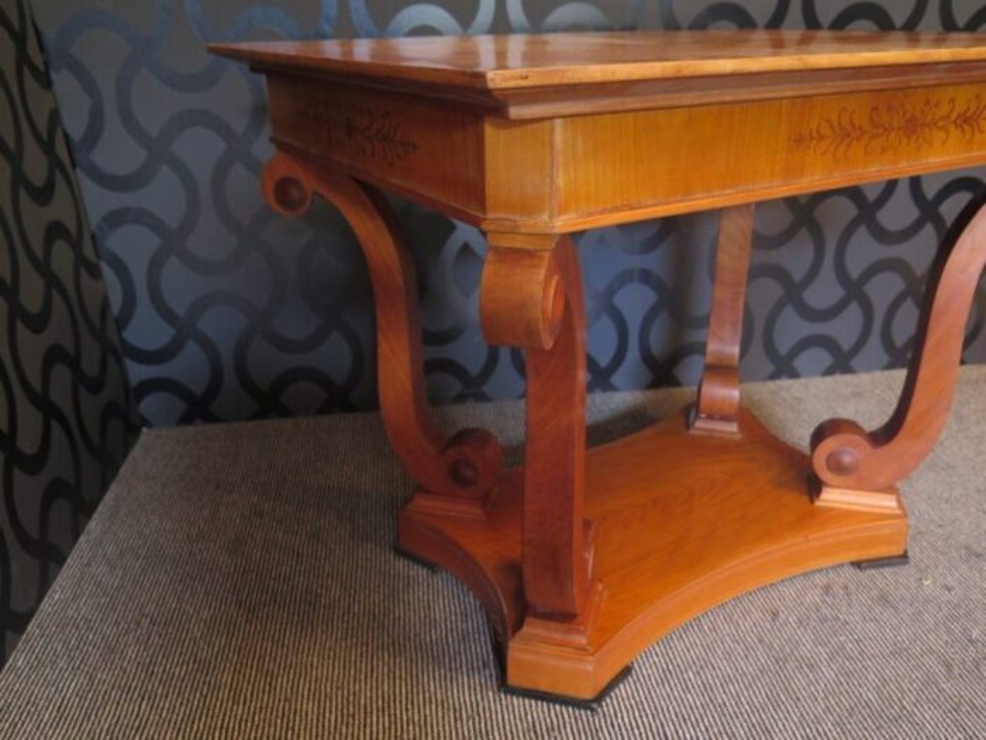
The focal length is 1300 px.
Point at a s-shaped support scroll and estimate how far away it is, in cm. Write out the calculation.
Location: (396, 341)
Opposite edges: (297, 158), (472, 513)
Size in pixels = √((472 − 297)² + (513 − 158)²) = 396 px
True size ≈ 53.7 cm
Depth = focal length × true size / size in pixels = 1300 × 53.7 / 396 = 176.3 cm
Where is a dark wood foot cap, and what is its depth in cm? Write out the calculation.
Location: (569, 699)
Opposite edges: (500, 692), (633, 671)
Size in pixels = √((633 − 500)² + (692 − 671)²) = 135 px
True size ≈ 16.5 cm
Depth = focal length × true size / size in pixels = 1300 × 16.5 / 135 = 158.9 cm
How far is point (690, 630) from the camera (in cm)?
172.9
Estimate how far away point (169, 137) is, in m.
2.12
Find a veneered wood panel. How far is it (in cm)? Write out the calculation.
Location: (383, 138)
Opposite edges: (268, 90), (482, 175)
Size in pixels = √((482 − 268)² + (175 − 90)²) = 230 px
True size ≈ 25.2 cm
Depth = focal length × true size / size in pixels = 1300 × 25.2 / 230 = 142.4 cm
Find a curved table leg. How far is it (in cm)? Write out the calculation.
Location: (552, 446)
Opposite edges: (535, 238), (557, 687)
Size in pixels = √((557 − 535)² + (687 − 238)²) = 450 px
True size ≈ 51.5 cm
Depth = focal length × true size / size in pixels = 1300 × 51.5 / 450 = 148.8 cm
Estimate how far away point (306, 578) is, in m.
1.85
